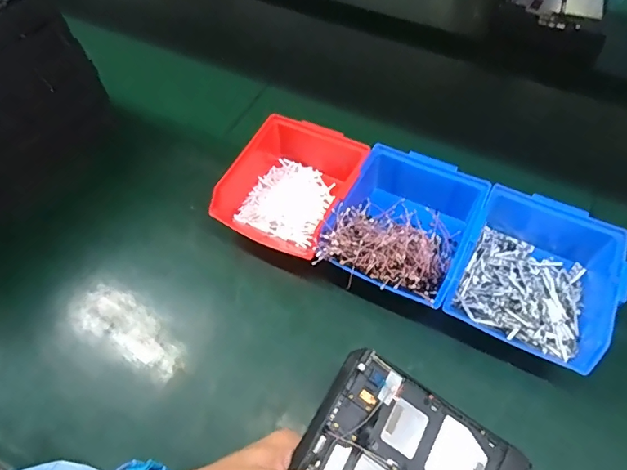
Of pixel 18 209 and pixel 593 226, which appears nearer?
pixel 593 226

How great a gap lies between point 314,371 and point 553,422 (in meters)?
0.199

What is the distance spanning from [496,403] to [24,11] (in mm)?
539

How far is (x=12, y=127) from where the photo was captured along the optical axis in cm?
43.9

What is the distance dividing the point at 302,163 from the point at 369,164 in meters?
0.100

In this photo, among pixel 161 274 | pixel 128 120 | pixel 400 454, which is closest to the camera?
pixel 400 454

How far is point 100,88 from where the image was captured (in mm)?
490

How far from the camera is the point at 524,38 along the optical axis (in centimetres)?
67.4

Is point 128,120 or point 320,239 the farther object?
point 128,120

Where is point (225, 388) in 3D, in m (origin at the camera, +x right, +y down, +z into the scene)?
(-0.078, 0.135, 0.402)

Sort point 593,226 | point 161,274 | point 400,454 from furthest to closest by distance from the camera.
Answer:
point 161,274
point 593,226
point 400,454

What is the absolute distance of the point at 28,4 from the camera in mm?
402

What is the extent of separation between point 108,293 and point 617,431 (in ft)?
1.527

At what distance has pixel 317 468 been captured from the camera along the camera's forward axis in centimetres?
29.3

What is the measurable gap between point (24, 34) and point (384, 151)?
1.163 feet

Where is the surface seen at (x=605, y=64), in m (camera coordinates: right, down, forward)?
(0.416, -0.243, 0.654)

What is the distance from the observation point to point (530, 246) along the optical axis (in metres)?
0.468

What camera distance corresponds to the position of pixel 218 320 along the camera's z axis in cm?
43.8

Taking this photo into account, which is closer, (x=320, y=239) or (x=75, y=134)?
(x=320, y=239)

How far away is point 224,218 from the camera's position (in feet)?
1.541

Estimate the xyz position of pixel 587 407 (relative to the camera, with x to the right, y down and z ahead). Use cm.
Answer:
(22.6, 14.2, 38.2)

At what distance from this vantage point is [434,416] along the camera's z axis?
33.2 centimetres

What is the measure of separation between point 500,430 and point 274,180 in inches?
12.94
